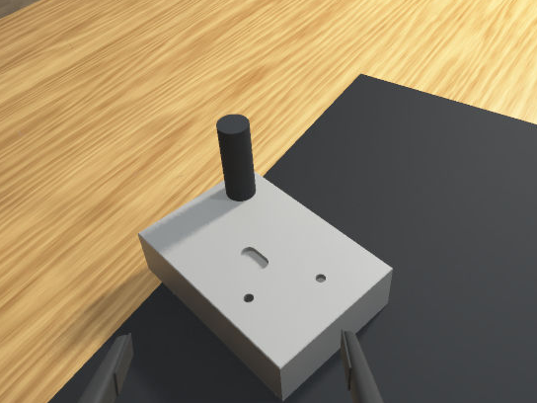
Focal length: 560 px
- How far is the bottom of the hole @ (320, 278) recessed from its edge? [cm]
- 0.3 centimeters
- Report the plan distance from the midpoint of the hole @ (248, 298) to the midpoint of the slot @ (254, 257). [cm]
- 2.6 centimeters
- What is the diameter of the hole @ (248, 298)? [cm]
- 0.5 centimeters
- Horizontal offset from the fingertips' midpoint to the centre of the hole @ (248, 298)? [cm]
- 7.8 centimeters
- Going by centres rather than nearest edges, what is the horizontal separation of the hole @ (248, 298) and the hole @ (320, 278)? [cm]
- 3.8 centimeters
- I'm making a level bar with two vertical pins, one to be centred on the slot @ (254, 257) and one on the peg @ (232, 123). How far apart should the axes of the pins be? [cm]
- 5.4 centimeters
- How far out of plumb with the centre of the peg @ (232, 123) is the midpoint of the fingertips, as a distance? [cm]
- 15.7 centimeters
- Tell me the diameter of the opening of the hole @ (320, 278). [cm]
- 0.5 centimeters
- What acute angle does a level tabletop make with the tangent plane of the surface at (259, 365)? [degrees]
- 90 degrees
